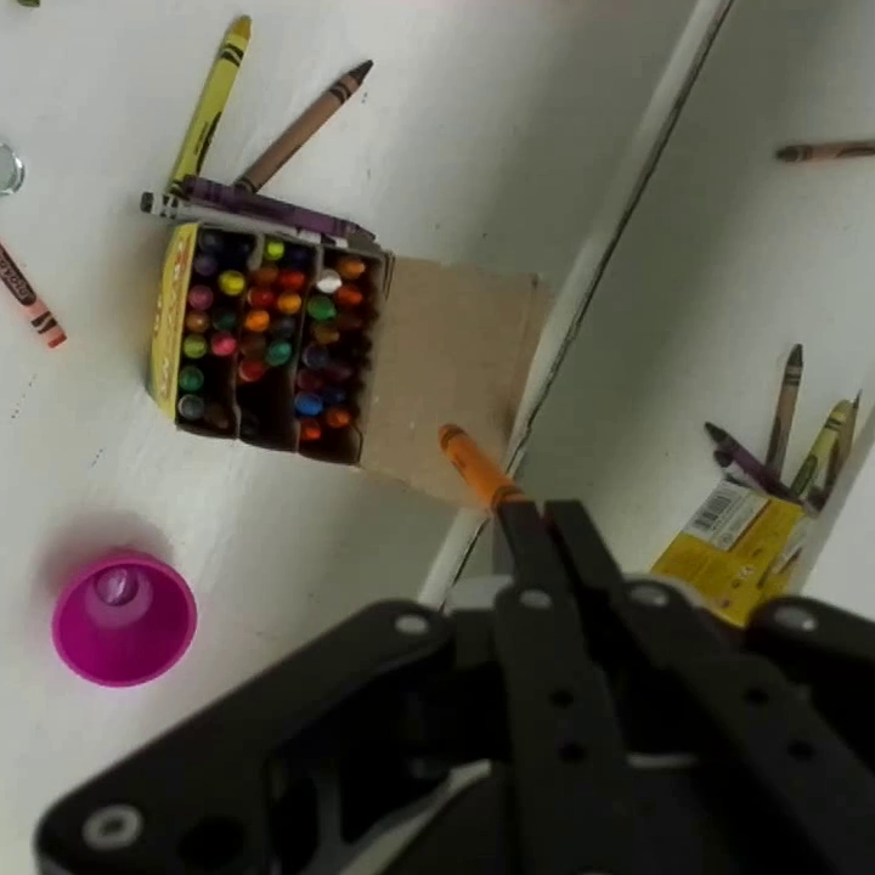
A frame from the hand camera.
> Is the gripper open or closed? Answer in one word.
Closed
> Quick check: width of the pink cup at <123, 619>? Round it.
Roughly 6 centimetres
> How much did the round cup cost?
The photo can't show what the cup cost.
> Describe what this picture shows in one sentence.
A black gripper holds an orange crayon near an open box of crayons on a white surface, with loose crayons and a pink cup nearby and what looks like a reflection of the scene on the right.
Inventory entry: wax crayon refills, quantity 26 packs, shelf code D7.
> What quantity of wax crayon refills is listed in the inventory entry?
26 packs
